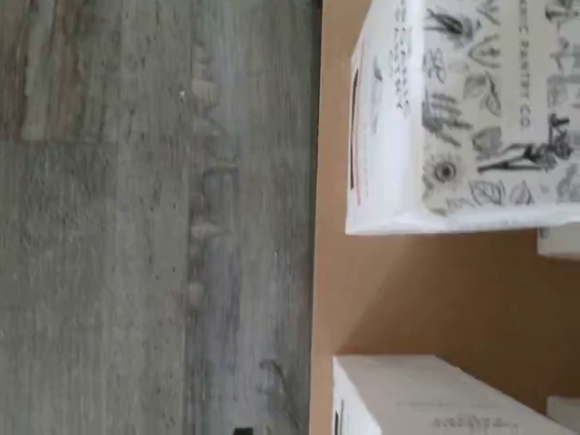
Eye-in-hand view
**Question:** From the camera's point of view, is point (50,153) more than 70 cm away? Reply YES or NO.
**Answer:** NO

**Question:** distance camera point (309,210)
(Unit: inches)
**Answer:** 16.8 in

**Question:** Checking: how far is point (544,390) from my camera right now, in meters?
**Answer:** 0.352 m

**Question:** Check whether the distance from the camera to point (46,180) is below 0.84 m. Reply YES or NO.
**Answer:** YES

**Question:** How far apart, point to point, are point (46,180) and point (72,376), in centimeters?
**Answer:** 14.7 cm

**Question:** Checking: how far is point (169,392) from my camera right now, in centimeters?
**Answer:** 41.1 cm

